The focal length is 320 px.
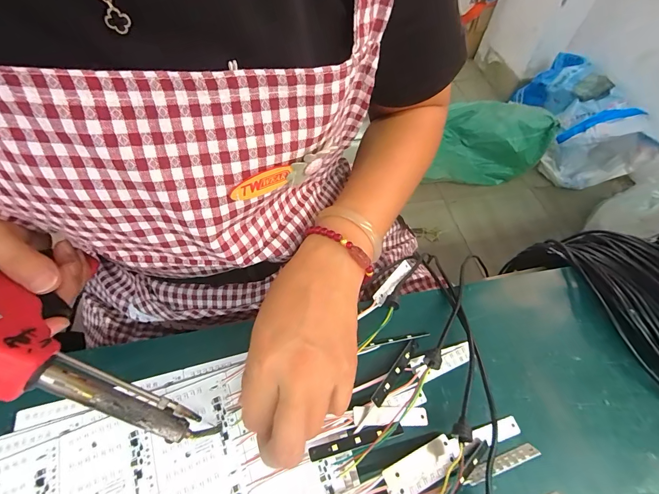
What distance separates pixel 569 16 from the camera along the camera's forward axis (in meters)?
1.319

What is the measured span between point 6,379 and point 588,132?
1550 millimetres

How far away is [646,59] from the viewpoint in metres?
1.247

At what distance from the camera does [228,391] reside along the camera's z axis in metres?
0.238

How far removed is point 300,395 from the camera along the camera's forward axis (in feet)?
0.606

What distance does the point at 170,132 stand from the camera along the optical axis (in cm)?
16.1

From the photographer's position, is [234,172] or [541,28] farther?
[541,28]

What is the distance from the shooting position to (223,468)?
0.706 feet

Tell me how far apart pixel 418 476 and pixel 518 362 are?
5.02 inches

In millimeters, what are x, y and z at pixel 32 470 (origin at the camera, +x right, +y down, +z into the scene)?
(-195, 147, 208)

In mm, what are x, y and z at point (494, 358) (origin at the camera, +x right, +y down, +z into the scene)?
(141, 96, 271)

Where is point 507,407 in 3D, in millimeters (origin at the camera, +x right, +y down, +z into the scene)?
(142, 128, 253)

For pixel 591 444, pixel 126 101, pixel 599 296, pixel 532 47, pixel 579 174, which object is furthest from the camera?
pixel 532 47

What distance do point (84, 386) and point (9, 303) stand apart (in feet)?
0.227

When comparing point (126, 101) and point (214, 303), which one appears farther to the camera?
point (214, 303)

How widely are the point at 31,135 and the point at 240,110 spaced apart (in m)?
0.097

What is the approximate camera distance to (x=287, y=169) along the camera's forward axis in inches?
7.80

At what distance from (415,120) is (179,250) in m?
0.238

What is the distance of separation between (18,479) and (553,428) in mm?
379

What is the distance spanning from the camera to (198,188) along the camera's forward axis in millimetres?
177

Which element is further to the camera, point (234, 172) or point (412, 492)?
point (412, 492)

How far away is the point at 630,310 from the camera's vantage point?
27.6cm

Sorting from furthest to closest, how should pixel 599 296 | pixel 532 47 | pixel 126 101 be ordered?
pixel 532 47 → pixel 599 296 → pixel 126 101
